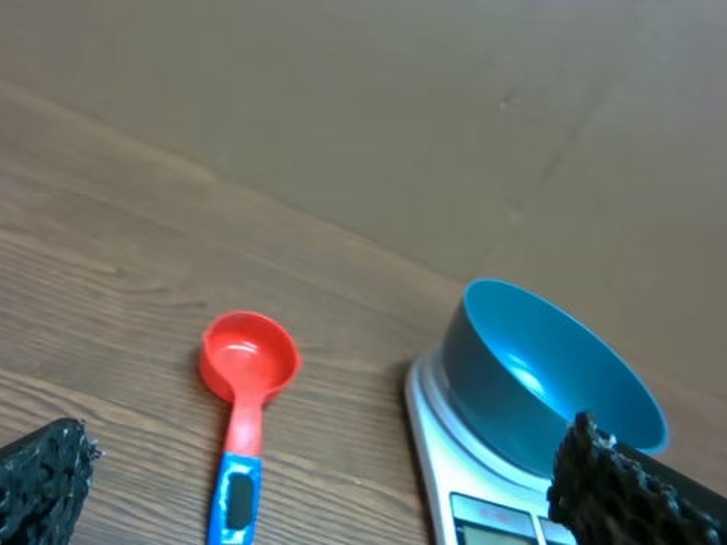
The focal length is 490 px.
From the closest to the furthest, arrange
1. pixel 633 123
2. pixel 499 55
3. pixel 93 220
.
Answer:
1. pixel 93 220
2. pixel 499 55
3. pixel 633 123

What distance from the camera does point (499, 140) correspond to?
59.8 centimetres

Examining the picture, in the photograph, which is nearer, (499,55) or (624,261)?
(499,55)

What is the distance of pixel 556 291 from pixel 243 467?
1.880 feet

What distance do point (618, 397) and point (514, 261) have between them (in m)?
0.30

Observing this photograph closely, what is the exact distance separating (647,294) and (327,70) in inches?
21.65

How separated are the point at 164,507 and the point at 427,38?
502 millimetres

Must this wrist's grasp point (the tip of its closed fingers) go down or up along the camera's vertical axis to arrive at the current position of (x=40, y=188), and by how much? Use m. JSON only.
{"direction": "up", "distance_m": 0.104}

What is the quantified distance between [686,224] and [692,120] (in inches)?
5.62

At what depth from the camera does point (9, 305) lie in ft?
0.93

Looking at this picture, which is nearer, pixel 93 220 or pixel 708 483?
pixel 93 220

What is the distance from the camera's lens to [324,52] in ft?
1.73

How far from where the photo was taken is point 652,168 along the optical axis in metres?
0.64

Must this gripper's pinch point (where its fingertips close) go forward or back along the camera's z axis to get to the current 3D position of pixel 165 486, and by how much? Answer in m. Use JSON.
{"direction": "forward", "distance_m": 0.153}

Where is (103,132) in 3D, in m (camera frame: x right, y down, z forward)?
(-0.285, -0.154, 0.520)

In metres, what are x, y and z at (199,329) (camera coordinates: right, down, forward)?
(-0.120, 0.041, 0.352)

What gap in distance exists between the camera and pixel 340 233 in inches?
24.09

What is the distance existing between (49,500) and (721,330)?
36.32 inches

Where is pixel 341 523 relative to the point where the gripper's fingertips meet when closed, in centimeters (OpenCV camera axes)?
(-0.6, 11.2, 18.9)

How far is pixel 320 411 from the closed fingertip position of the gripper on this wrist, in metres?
0.26

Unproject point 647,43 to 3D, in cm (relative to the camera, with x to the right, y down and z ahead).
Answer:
(31.3, -25.4, 56.1)

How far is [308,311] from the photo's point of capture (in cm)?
44.0

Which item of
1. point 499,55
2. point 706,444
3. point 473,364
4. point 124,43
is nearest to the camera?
point 473,364

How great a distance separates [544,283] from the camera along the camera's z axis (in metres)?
0.71

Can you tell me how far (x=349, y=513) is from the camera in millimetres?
291

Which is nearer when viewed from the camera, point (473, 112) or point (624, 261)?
point (473, 112)

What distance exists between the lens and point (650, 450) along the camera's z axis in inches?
12.84
